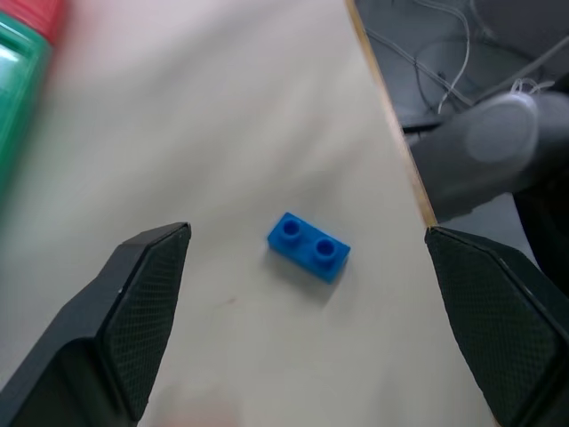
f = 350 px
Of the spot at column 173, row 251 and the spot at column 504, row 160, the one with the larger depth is the spot at column 504, row 160.
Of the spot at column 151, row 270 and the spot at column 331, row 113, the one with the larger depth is the spot at column 331, row 113.
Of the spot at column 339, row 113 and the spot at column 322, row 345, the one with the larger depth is the spot at column 339, row 113.
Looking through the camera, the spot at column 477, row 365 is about 7.6 cm away.
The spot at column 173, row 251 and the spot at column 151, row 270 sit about 1.5 cm from each other.
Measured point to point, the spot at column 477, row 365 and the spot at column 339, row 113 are 14.7 cm apart.
